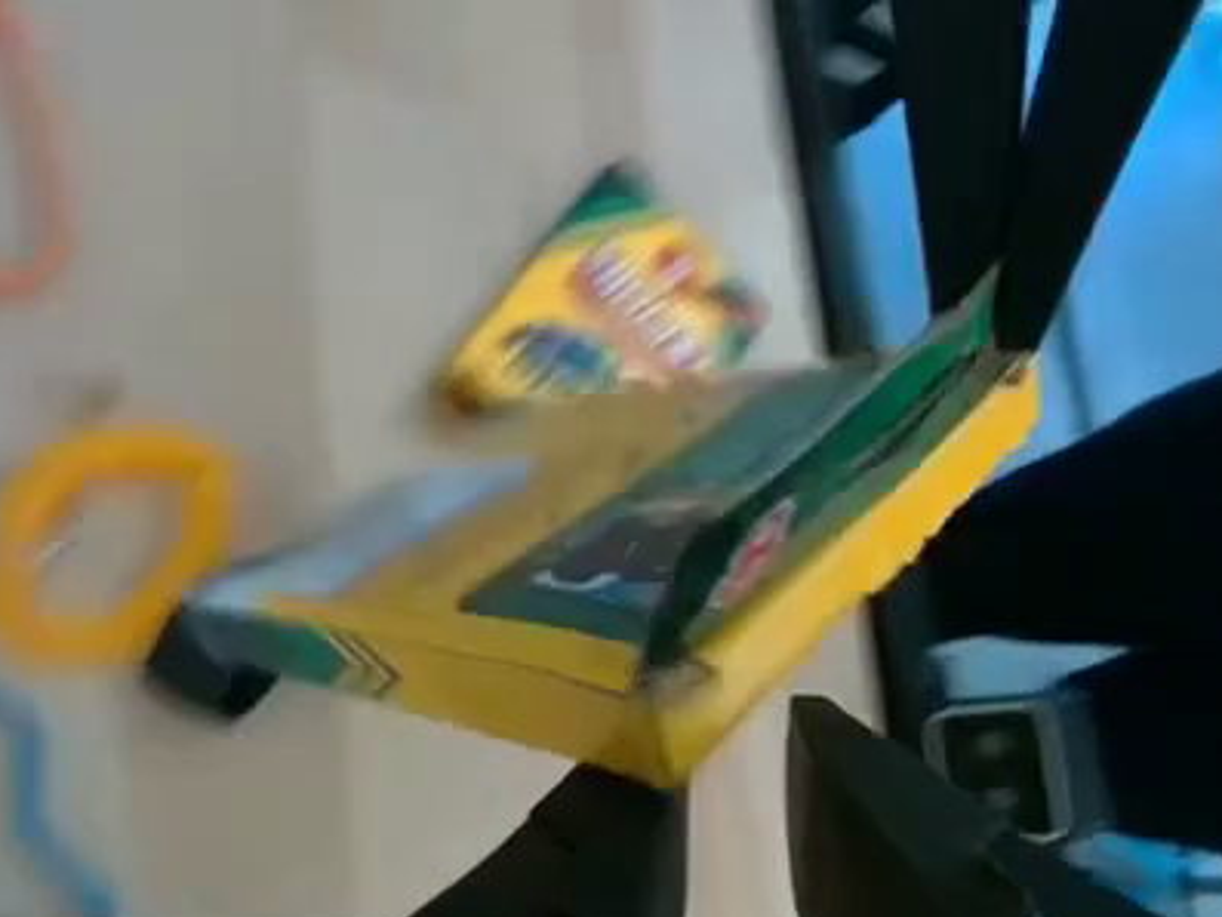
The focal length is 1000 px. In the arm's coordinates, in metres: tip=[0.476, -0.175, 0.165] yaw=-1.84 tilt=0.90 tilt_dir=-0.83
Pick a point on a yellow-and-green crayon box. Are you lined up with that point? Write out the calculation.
Yellow-and-green crayon box: pixel (574, 595)
Going straight down, the gripper lands at: (313, 850)
Offset right in the image ≈ -0.024 m, ignoring height (the point only appears right of the landing spot because of the viewpoint)
Offset up in the image ≈ 0.010 m
Image right, in the arm's axes = (cos(yaw), sin(yaw)) = (cos(-1.84), sin(-1.84)) = (-0.266, -0.964)
Image up, in the arm's axes = (-sin(yaw), cos(yaw)) = (0.964, -0.266)
Move = offset right × image right + offset up × image up = -0.024 × (-0.266, -0.964) + 0.010 × (0.964, -0.266) = (0.016, 0.020) m
Goal = tip + move = (0.476, -0.175) + (0.016, 0.020) = (0.492, -0.155) m
Length of the move = √(0.016² + 0.020²) = 0.026 m
Lined up (within 0.02 m)? 0.026 ≥ 0.02, so no
